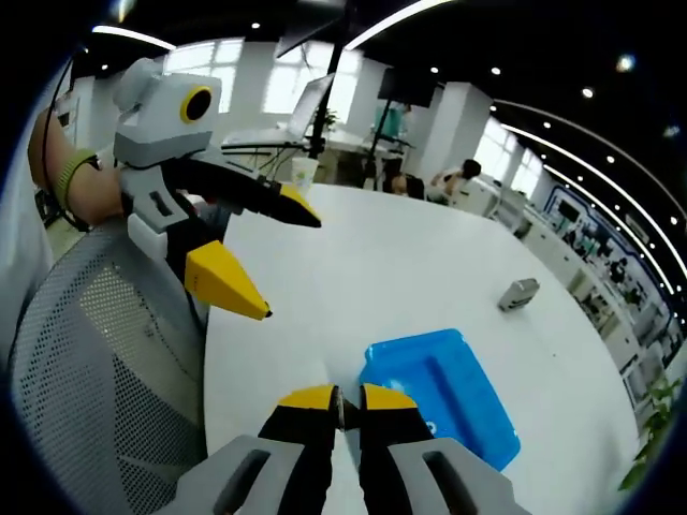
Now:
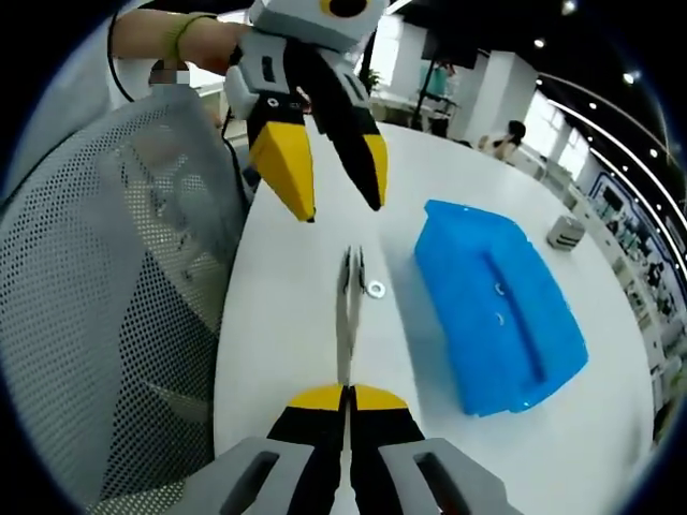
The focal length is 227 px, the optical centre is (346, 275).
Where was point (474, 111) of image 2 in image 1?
[428, 144]
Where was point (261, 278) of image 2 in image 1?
[230, 420]
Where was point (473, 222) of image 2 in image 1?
[414, 345]
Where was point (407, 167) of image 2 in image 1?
[355, 257]
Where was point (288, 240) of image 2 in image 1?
[245, 379]
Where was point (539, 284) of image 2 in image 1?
[476, 391]
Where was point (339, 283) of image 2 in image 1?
hidden
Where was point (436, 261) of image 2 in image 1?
hidden
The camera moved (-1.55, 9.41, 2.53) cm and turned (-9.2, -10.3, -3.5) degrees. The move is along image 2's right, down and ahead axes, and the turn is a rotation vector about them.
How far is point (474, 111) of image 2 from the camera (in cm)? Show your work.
Match in image 1: (428, 144)
Lens distortion: too large to triangulate
Depth by eye: about 265.0 cm
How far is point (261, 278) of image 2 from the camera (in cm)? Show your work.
Match in image 1: (230, 420)
Lens distortion: too large to triangulate
Depth by eye: about 16.3 cm
